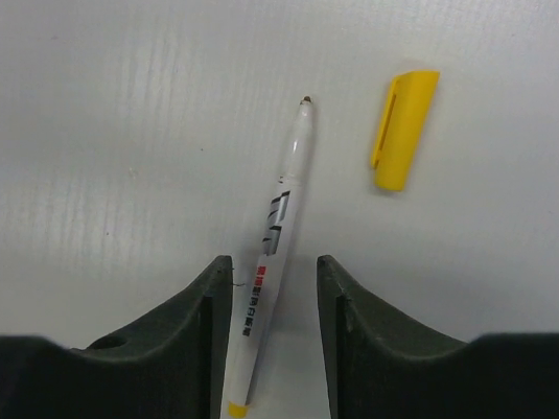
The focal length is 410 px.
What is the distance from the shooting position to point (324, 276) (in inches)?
5.07

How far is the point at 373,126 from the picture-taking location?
14.7 cm

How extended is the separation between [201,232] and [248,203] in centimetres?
2.2

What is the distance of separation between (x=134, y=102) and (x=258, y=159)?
5.0cm

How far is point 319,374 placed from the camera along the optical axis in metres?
0.168

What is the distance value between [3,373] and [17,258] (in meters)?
0.156

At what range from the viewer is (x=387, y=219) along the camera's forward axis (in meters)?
0.154

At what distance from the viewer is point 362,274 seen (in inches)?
6.25

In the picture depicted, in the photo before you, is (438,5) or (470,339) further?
(470,339)

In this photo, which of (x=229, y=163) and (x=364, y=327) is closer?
(x=364, y=327)

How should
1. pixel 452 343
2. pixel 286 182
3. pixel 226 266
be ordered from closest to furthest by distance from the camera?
1. pixel 452 343
2. pixel 226 266
3. pixel 286 182

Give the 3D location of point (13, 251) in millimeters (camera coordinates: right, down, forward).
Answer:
(-108, 17, 163)

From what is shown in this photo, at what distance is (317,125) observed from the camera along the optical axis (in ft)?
0.487

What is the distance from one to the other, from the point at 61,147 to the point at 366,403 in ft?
0.464

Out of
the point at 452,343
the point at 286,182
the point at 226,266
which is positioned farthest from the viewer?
the point at 286,182

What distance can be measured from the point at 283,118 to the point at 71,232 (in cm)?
9.4

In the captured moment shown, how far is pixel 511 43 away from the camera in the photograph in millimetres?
140

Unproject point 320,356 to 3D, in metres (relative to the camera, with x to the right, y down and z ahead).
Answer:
(0.017, 0.061, 0.167)

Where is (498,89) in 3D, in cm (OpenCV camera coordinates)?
(7.6, -4.2, 14.3)

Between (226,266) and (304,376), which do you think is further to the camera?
(304,376)

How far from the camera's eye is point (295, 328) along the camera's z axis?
16.5 centimetres

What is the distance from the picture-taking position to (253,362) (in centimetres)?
16.6

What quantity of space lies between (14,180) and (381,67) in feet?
0.474
